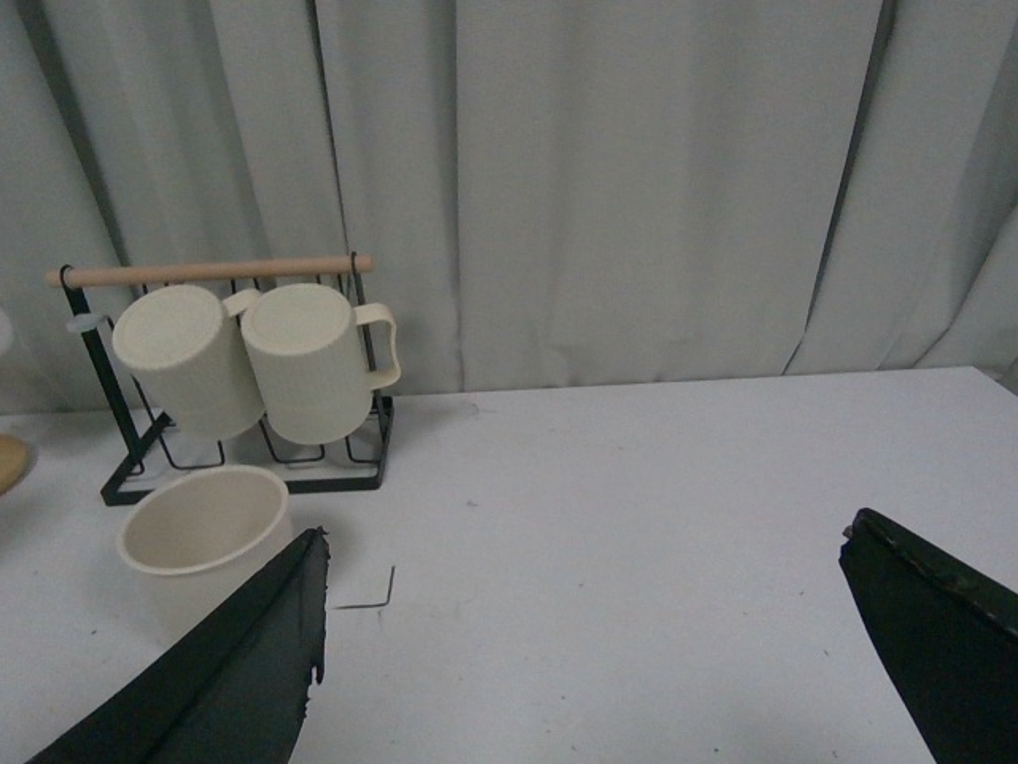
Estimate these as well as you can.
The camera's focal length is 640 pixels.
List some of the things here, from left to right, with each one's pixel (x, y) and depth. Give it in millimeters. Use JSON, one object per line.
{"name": "white mug", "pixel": [183, 344], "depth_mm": 424}
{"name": "white mug", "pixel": [201, 535], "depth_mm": 415}
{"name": "white mug", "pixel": [315, 385], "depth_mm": 443}
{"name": "black metal mug rack", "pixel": [344, 272], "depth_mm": 495}

